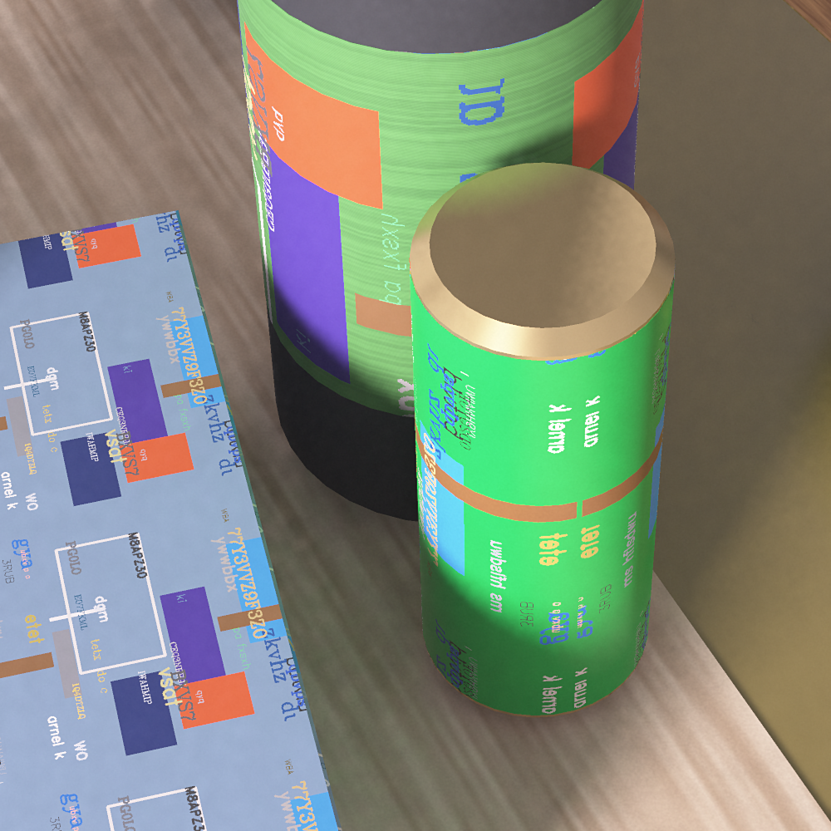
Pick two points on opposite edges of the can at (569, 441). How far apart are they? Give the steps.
Actual size ≈ 5.2 cm
Edge pixels: (415, 430), (660, 449)
Size in pixels = √((660 − 415)² + (449 − 430)²) = 246 px
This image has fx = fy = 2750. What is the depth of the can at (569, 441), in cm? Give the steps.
Depth = focal length × actual size ÷ size in pixels = 2750 × 5.2 ÷ 246 = 58.1 cm
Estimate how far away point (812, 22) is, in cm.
207.6
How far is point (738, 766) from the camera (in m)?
0.62
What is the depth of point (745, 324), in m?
0.71
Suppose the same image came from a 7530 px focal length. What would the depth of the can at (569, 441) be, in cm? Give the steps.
Depth = focal length × actual size ÷ size in pixels = 7530 × 5.2 ÷ 246 = 159.2 cm
